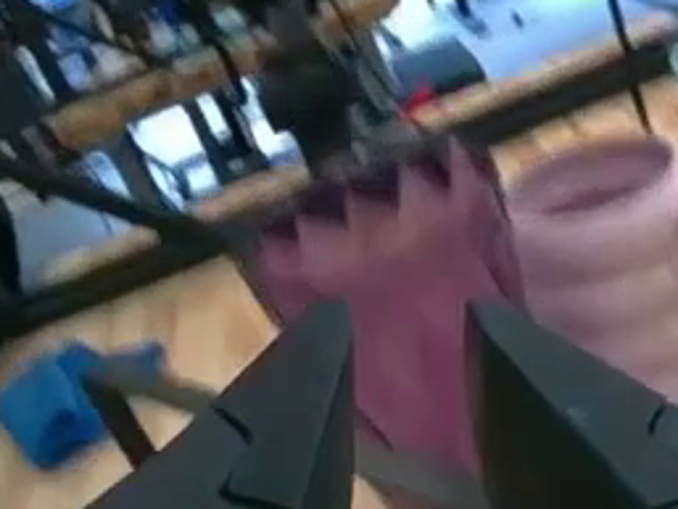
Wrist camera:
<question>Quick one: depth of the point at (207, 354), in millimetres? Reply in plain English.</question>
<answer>I'd estimate 666 mm.</answer>
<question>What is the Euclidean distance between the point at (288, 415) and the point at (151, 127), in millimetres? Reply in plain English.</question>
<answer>Estimated: 1829 mm.</answer>
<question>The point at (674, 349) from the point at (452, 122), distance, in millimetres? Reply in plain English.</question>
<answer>Looks like 554 mm.</answer>
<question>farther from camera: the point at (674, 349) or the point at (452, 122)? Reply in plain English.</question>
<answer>The point at (452, 122), I'd say.</answer>
